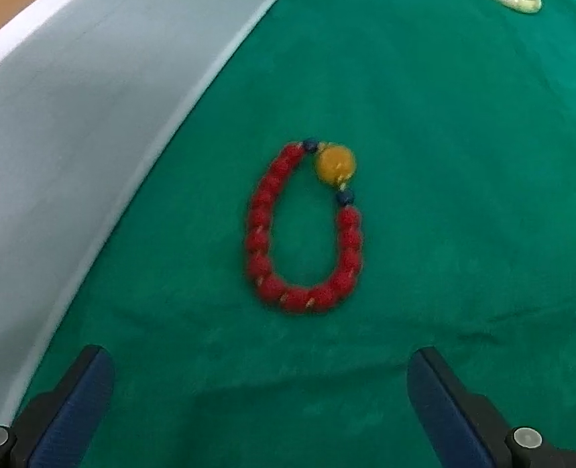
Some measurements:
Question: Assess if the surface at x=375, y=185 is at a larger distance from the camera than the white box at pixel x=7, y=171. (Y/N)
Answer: Y.

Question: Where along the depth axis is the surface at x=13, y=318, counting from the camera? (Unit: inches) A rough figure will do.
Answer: 5 in.

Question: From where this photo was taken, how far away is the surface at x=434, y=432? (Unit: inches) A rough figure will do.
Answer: 4 in.

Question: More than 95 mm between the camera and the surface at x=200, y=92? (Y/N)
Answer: Y.

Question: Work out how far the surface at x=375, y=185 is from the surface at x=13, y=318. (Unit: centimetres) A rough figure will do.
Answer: 18 cm.

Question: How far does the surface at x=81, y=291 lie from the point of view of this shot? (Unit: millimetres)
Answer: 167 mm.

